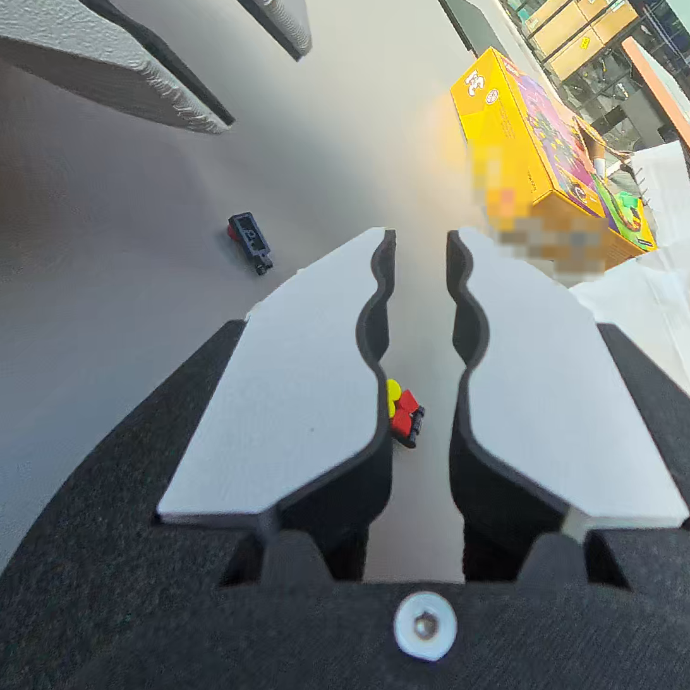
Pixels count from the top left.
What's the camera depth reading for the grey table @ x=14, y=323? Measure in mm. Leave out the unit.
137
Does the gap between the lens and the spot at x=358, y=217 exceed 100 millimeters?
Yes.
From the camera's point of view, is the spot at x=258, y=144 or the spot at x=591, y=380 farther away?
spot at x=258, y=144
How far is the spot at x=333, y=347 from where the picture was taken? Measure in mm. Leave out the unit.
90
